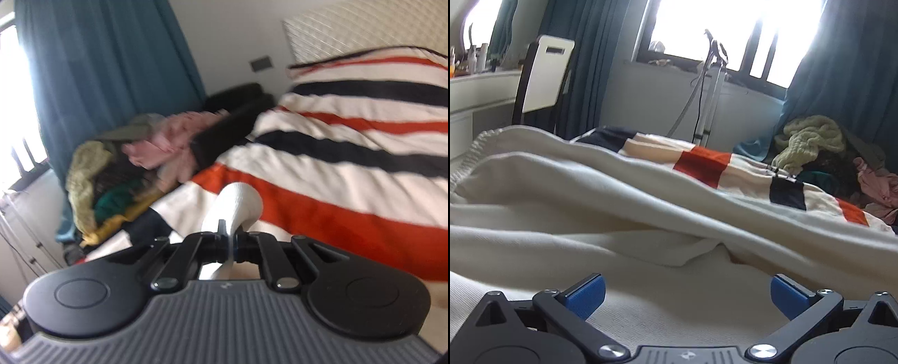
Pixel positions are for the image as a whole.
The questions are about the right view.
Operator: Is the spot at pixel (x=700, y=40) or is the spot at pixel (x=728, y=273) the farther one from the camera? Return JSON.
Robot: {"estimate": "spot at pixel (x=700, y=40)"}
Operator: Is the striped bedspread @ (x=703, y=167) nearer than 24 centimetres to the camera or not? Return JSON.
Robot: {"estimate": false}
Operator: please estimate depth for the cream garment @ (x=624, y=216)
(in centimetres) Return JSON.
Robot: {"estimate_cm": 24.4}
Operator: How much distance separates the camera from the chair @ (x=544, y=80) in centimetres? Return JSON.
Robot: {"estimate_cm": 108.1}
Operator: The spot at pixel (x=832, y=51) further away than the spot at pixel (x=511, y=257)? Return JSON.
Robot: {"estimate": true}
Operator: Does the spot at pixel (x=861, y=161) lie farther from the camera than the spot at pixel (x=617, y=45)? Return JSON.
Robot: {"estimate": false}
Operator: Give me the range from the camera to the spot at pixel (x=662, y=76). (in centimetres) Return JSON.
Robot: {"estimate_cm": 165.7}
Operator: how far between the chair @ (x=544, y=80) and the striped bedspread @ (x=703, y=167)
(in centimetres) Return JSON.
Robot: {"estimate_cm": 101.0}
